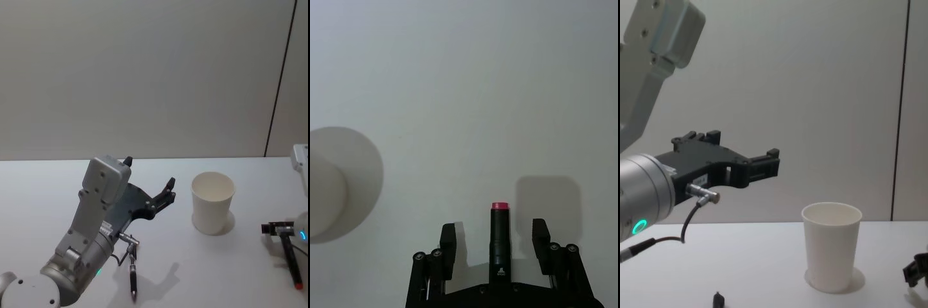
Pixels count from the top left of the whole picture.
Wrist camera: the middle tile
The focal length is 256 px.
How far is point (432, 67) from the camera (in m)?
0.230
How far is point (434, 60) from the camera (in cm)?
23.2
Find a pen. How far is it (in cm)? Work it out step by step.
Pixel: (500, 227)
Edges: (490, 243), (510, 243)
Apparent span = 510 - 490 = 20 px
True span ~ 1.5 cm
Distance = focal length * true span / apparent span = 256 * 1.5 / 20 = 19.2 cm
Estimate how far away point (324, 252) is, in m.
0.189
